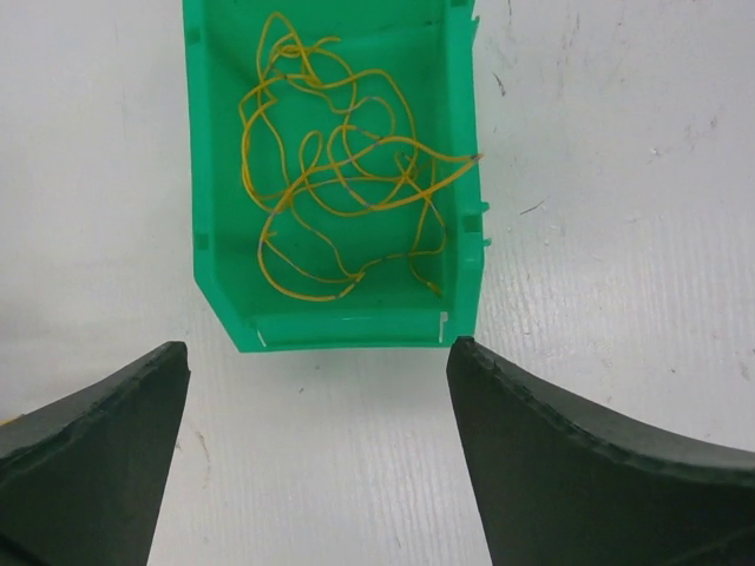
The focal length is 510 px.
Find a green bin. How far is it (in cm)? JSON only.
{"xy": [341, 329], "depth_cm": 25.1}
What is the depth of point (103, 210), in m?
0.32
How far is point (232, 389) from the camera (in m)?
0.30
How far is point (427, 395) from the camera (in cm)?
28.3
